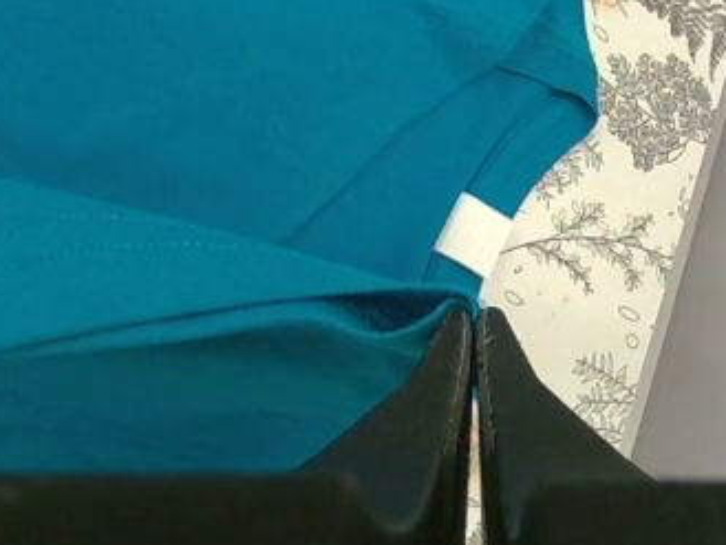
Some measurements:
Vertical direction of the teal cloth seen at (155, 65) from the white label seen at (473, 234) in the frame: up
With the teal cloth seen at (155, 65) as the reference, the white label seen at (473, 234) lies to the right in the picture.
